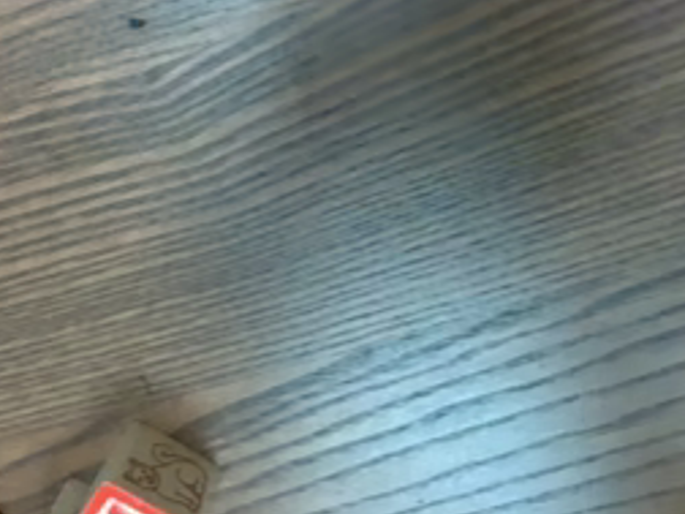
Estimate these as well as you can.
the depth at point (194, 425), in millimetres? 264 millimetres
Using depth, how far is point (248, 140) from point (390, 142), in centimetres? 3.6 centimetres
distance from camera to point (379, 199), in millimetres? 230 millimetres
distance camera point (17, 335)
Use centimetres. 25.6 centimetres
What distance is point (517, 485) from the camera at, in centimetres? 26.3 centimetres
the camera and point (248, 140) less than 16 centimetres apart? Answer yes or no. no
